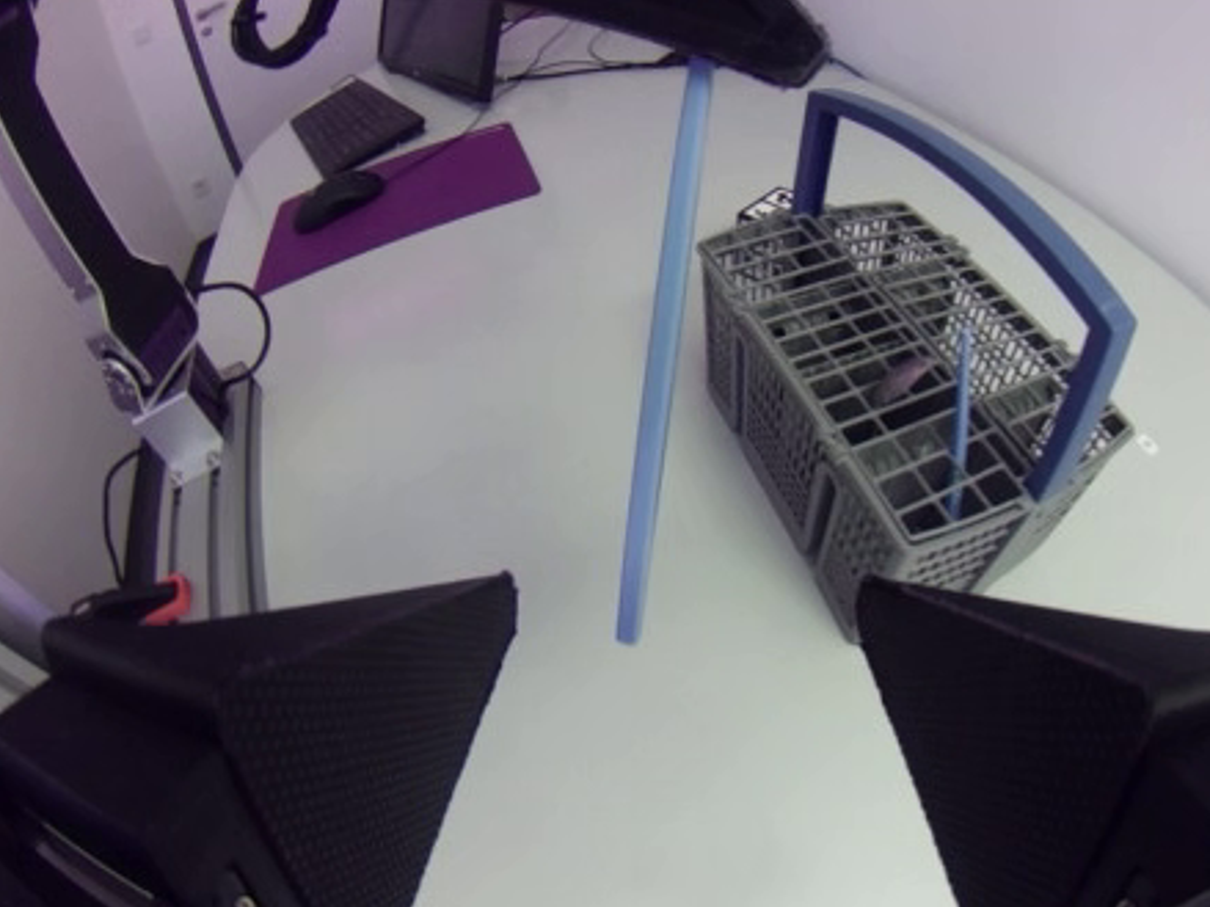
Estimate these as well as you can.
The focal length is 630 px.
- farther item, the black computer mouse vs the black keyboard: black keyboard
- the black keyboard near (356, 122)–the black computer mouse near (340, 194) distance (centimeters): 31
